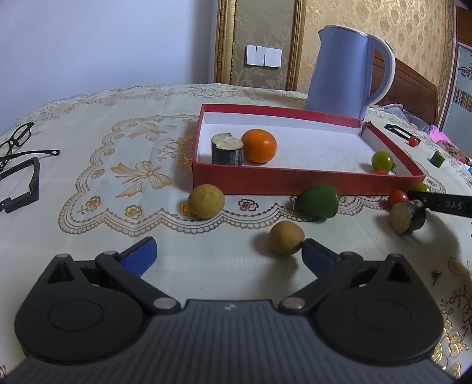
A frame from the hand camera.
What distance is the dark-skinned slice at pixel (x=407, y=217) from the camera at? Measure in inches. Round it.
Estimated at 6 inches.
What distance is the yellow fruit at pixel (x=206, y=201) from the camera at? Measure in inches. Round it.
Estimated at 7 inches.
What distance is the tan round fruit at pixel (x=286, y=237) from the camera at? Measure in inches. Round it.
Estimated at 6 inches.
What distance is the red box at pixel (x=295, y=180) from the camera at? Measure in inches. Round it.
Estimated at 8 inches.
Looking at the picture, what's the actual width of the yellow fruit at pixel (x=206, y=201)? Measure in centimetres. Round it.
3 centimetres
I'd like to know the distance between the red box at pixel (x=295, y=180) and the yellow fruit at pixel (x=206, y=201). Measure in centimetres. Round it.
Roughly 9 centimetres.
